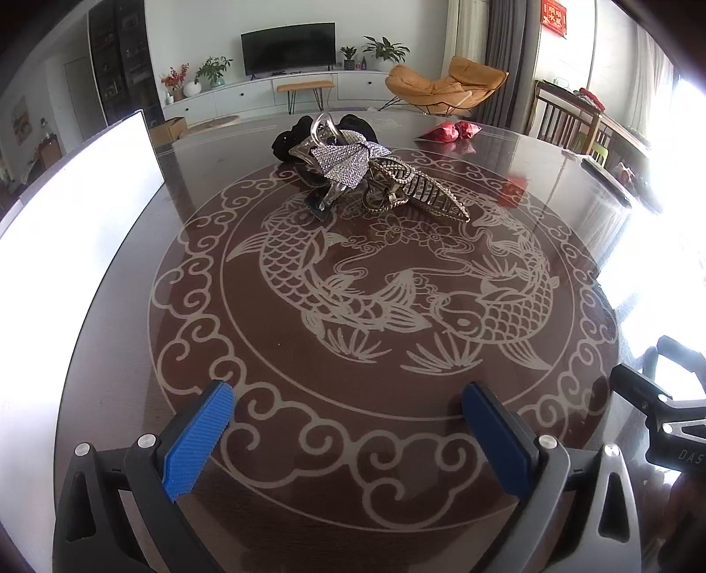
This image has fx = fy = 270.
Prompt: Depth-wise, how much farther is the surface at 163,304 than the surface at 491,382 in cm? Roughly is fine. Use a full sentence.
Response: In this image, the surface at 163,304 is behind the surface at 491,382 by roughly 3 cm.

Prompt: nearer the camera? the surface at 180,367 or the surface at 123,242
Use a full sentence.
Response: Looking at the surface at 180,367 and the surface at 123,242, what sits nearer the lens is the surface at 180,367.

Prompt: Tell me the distance from the camera to the surface at 463,106. Measure in cm. Roughly is fine. Use a full sentence.
Response: The depth at the surface at 463,106 is 132 cm.

Prompt: So how far is the surface at 165,333 from the surface at 123,242 in cm? Roughly is fine. Use a full sentence.
Response: The distance of the surface at 165,333 from the surface at 123,242 is about 14 cm.

Prompt: What's the camera's distance to the surface at 458,384 in cm? Roughly is fine. Use a full sentence.
Response: The range from the camera to the surface at 458,384 is 11 cm.

Prompt: How far do you reckon the surface at 458,384 is from the surface at 163,304 in cm? Roughly is fine. Use a full sentence.
Response: A string stretched from the surface at 458,384 to the surface at 163,304 would measure 17 cm.

Prompt: At what distance from the camera does the surface at 165,333 appear in cm? Roughly is fine. Use a full sentence.
Response: The camera sees the surface at 165,333 at a depth of 13 cm.

